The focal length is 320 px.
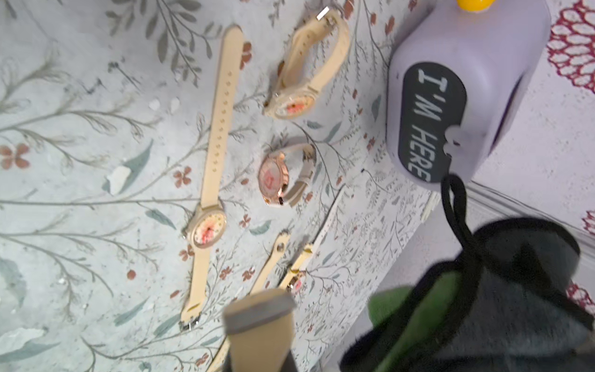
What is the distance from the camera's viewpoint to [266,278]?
1.074 feet

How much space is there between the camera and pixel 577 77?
47.8 cm

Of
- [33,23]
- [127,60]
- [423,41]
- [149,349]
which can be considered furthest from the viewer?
[423,41]

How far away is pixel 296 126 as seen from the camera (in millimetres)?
256

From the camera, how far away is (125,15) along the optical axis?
0.408 ft

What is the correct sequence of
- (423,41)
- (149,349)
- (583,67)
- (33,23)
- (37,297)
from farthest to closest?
1. (583,67)
2. (423,41)
3. (149,349)
4. (37,297)
5. (33,23)

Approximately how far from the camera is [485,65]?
26.2 centimetres

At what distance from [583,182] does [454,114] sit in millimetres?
480

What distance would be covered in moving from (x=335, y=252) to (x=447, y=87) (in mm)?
251

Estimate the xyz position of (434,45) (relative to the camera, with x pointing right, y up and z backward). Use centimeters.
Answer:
(11.4, 11.1, -27.3)

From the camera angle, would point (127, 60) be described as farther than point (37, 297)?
No

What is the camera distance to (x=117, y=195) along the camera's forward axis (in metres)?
0.163

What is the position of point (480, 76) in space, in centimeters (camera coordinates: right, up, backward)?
(14.5, 8.3, -26.5)

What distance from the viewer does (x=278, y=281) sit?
14.03 inches

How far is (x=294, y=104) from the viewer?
212 millimetres

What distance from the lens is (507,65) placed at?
0.889ft

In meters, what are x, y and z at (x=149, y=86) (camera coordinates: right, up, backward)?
(-0.074, 0.046, -0.148)

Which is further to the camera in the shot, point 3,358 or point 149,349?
point 149,349

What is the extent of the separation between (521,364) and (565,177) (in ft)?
1.932

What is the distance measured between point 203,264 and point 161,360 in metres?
0.094

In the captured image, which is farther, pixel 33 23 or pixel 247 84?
pixel 247 84

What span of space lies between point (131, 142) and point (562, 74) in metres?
0.586

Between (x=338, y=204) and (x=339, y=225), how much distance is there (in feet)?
0.145
